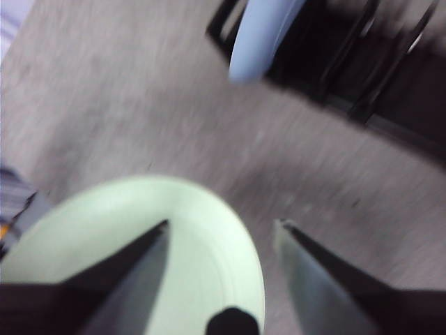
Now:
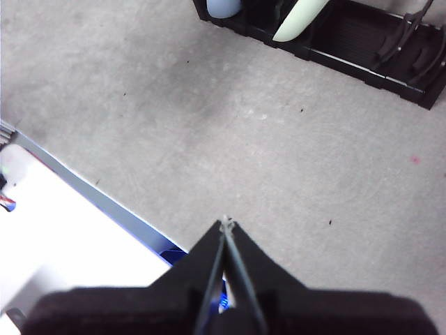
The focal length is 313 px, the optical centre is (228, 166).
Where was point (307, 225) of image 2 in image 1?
out of view
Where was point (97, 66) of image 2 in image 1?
[118, 130]
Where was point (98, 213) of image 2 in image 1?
hidden
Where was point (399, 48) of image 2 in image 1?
out of view
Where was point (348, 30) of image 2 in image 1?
[419, 89]
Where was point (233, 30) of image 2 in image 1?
[265, 85]
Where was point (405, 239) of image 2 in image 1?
out of view
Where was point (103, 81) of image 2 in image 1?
[126, 149]
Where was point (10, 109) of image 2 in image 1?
[39, 178]
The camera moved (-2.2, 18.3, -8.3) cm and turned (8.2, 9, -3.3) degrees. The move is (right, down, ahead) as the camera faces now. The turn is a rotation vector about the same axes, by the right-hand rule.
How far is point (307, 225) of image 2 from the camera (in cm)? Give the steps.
Same point in image 1: out of view, so can't triangulate
Depth by eye ~ 39.8 cm
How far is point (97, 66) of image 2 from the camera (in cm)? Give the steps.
Same point in image 1: (118, 130)
Lens distortion: small
Corrected for the turn = (118, 130) rotated by (-8.2, -9, 3.3) degrees = (61, 166)
Parallax in y = 166 - 66 = 100 px
Pixels from centre = 166 - 166 = 0 px
Depth = (focal length * move down - pixels from centre * move ahead) / parallax = (313 * 18.3 - 0 * (-8.3)) / 100 = (5727.9 - 0) / 100 = 5727.9 / 100 = 57.3 cm
